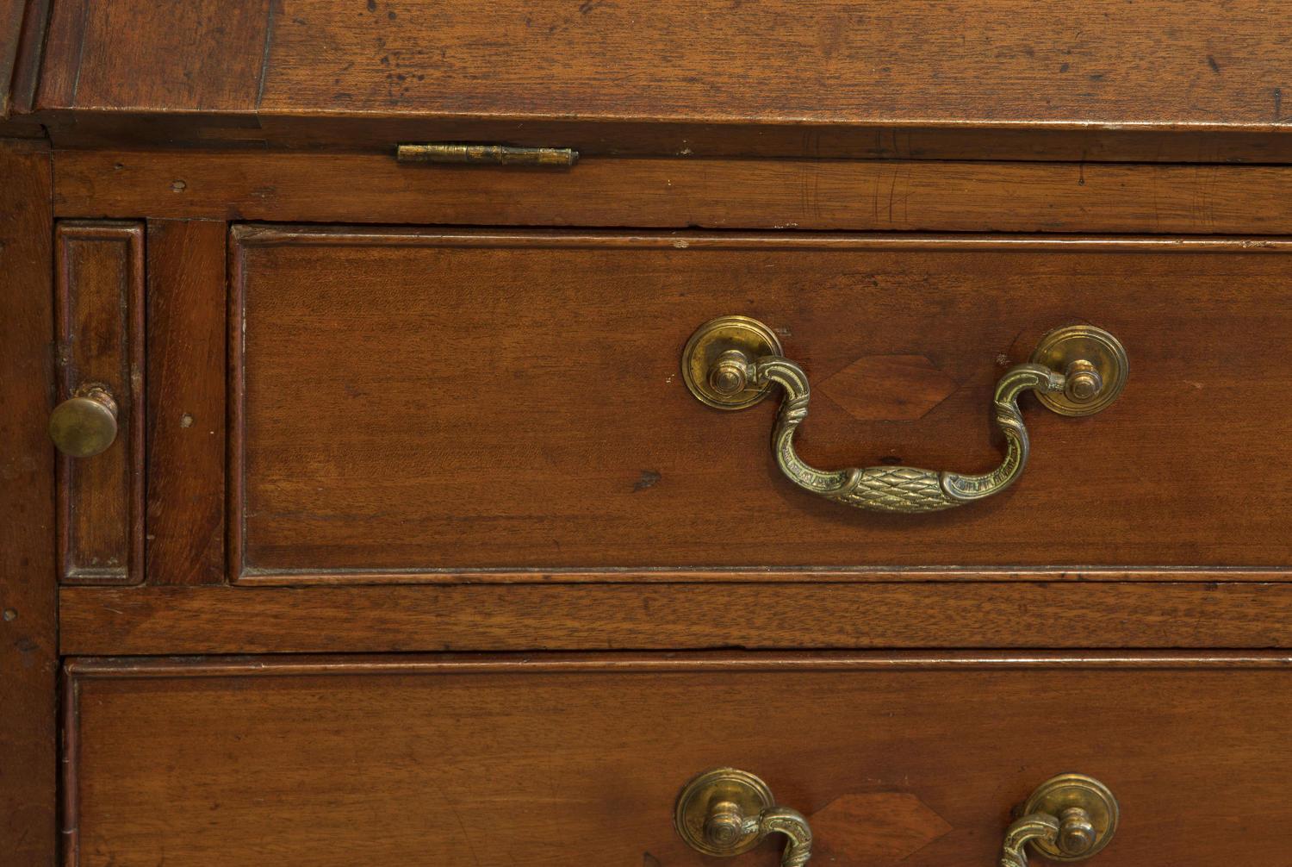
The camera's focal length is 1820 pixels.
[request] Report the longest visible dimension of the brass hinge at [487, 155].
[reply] 5.0 cm
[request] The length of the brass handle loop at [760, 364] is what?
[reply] 11.9 cm
